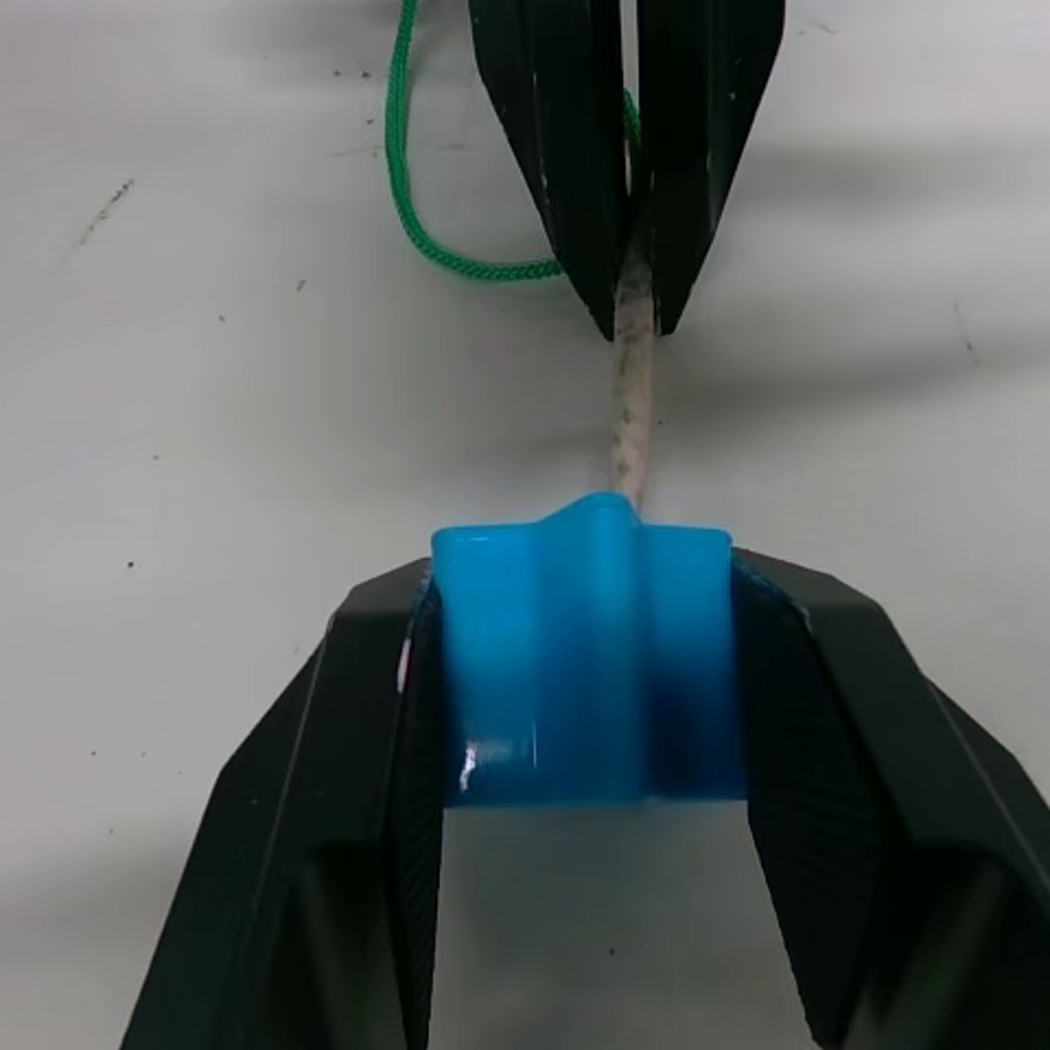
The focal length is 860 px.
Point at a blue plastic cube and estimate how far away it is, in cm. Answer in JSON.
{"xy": [589, 650], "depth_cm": 8.2}
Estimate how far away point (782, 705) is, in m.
0.074
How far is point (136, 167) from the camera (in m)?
0.138
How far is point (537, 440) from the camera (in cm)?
11.6
